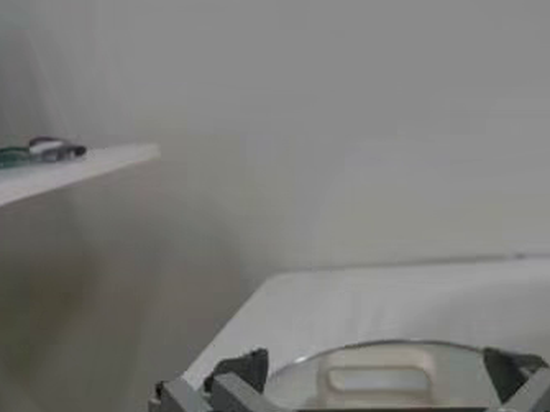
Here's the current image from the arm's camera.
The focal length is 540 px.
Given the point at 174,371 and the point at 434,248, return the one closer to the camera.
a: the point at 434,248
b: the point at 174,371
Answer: a: the point at 434,248
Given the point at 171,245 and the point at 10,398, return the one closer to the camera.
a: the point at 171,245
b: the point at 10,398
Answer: a: the point at 171,245
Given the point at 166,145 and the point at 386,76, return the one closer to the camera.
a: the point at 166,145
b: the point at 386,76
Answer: b: the point at 386,76
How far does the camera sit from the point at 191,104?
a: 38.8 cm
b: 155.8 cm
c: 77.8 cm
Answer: c: 77.8 cm
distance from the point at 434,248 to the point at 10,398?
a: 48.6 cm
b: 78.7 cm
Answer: b: 78.7 cm
